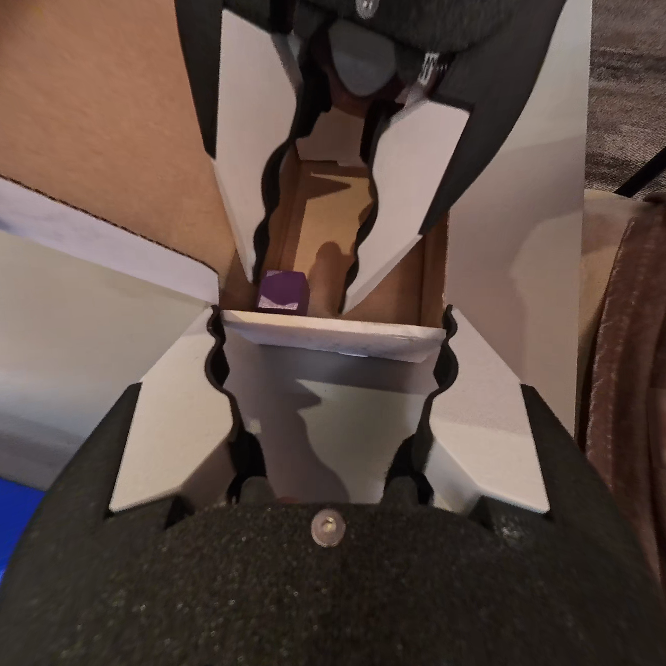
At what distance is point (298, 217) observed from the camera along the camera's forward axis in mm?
208

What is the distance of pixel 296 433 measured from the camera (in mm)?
163

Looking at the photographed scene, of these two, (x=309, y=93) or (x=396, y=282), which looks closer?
(x=309, y=93)

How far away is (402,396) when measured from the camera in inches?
6.57

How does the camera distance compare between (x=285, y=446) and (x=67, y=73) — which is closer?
(x=67, y=73)

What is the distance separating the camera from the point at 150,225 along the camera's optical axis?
0.384ft

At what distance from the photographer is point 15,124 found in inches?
3.69

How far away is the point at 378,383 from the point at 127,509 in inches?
5.25

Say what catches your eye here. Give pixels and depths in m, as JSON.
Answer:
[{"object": "white mailer box", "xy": [324, 335], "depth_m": 0.133}]

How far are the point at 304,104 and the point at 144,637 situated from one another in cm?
13.2

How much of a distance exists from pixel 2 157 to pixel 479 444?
16.8 centimetres

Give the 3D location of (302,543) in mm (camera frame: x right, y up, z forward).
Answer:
(-5, -36, 48)

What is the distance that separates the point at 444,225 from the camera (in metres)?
0.143

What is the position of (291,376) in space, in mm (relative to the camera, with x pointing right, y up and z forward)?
(-26, -27, 174)

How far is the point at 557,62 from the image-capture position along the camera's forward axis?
250 millimetres

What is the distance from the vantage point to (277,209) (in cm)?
18.4

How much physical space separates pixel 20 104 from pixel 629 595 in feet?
0.662

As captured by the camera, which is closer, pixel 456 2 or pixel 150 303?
pixel 456 2
